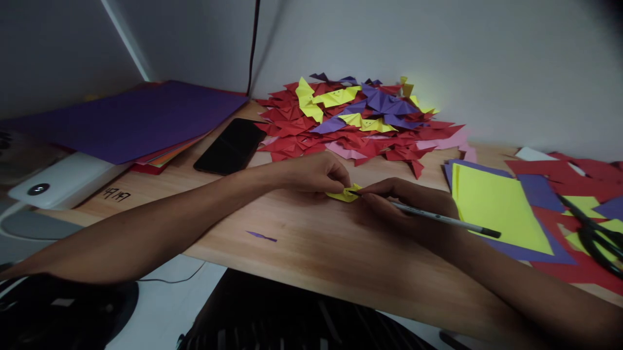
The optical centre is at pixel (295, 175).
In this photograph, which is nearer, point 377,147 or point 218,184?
point 218,184

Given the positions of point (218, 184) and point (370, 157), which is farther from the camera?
point (370, 157)

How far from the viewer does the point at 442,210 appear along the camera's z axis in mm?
153

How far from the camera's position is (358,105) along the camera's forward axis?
10.04 inches

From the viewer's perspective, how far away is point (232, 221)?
0.674ft

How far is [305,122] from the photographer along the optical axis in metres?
0.285

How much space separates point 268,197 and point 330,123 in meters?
0.191

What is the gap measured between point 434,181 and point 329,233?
0.707 feet

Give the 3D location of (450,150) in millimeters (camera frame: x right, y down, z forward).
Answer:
(306, -65, 304)

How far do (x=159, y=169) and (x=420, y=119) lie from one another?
0.460 metres

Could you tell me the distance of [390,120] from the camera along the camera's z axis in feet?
0.857

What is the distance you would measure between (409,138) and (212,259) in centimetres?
39.5

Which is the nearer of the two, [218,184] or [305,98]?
[218,184]

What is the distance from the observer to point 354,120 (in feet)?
0.884

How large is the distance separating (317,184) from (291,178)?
0.032 metres

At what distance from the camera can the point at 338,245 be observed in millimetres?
195

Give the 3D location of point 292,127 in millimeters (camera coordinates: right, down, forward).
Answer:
(-6, -114, 277)

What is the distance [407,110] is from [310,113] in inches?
6.25

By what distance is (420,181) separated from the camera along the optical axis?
0.845 feet

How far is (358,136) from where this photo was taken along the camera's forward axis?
28.1 cm

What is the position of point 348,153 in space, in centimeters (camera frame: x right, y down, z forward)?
(9.4, -5.2, 27.7)
